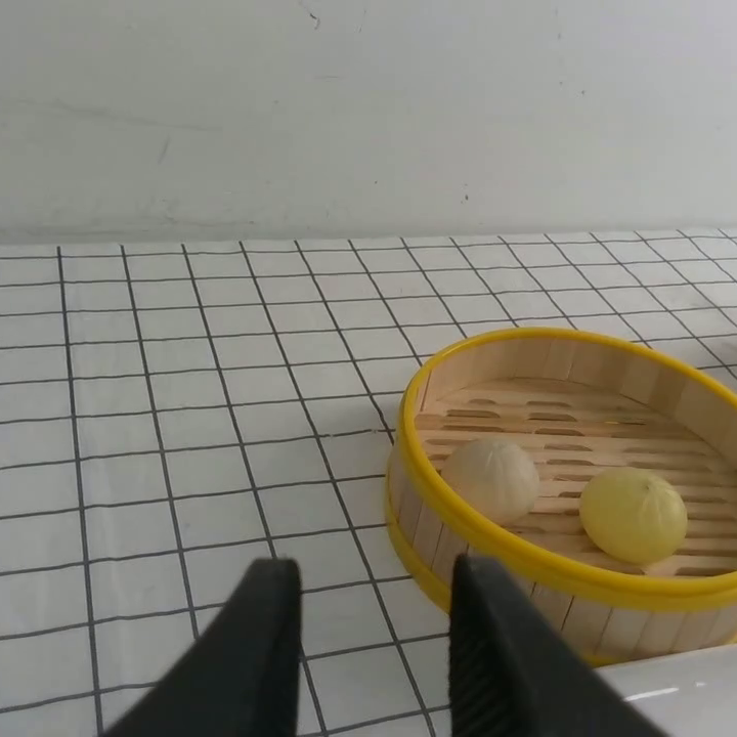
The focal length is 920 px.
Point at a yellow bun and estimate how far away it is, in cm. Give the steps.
Pixel: (631, 505)
Endpoints: (600, 548), (666, 481)
Size in the image = √((666 - 600)² + (548 - 481)²) = 94 px
Real size ≈ 5.0 cm
Depth = focal length × real size / size in the image = 920 × 5.0 / 94 = 48.9 cm
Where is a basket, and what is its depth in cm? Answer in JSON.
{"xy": [571, 392], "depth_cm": 59.8}
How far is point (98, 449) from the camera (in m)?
0.55
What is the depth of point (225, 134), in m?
0.73
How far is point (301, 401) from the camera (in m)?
0.61
